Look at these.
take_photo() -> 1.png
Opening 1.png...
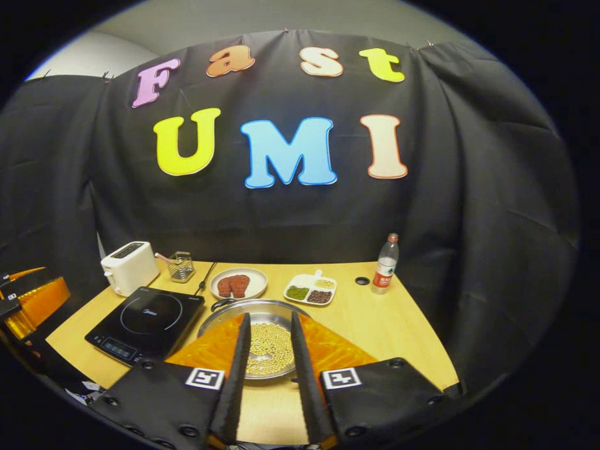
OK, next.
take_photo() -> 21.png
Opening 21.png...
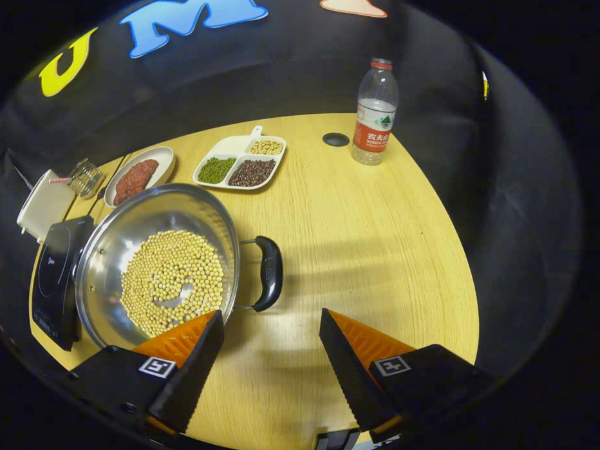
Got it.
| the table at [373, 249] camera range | 9.6 inches |
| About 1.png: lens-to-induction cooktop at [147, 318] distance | 15.4 inches |
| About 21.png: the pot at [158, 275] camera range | 9.3 inches |
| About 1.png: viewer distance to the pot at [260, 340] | 17.3 inches |
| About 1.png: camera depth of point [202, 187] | 29.7 inches |
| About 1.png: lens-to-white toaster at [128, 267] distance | 20.3 inches |
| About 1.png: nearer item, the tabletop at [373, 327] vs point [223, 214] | The tabletop at [373, 327] |
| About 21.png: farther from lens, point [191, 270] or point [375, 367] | Point [191, 270] |
